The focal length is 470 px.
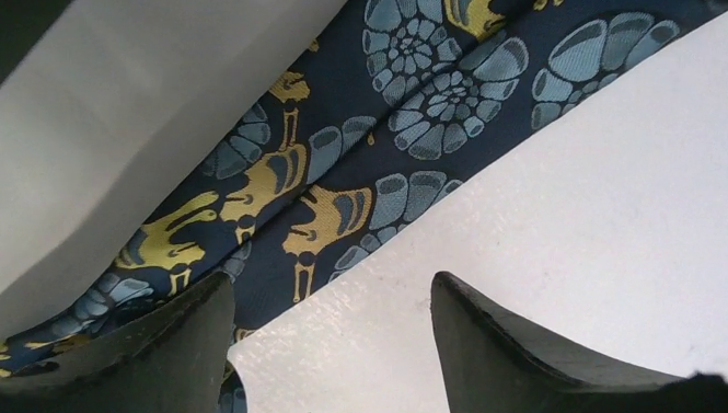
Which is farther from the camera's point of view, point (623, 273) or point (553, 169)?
point (623, 273)

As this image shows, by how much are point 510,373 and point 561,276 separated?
12.6cm

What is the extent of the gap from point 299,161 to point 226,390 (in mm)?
85

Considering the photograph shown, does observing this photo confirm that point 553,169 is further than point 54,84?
Yes

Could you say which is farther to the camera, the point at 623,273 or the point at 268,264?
the point at 623,273

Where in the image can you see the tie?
[346,171]

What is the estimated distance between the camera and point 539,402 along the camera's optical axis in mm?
70

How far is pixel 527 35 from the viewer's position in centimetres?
14.1

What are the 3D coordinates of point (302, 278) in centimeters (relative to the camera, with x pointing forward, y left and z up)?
(17.0, 2.2, -2.6)

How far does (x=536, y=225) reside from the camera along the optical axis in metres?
0.182

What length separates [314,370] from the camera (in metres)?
0.203

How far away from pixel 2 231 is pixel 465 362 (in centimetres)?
15.8

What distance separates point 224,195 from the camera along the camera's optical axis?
0.147 meters

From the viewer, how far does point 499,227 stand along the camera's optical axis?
181 mm

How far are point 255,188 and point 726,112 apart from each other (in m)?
0.163

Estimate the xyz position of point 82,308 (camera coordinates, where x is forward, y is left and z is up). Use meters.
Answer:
(0.151, 0.095, -0.034)

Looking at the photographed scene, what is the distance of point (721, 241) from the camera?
0.649 feet

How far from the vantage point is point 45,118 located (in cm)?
14.0
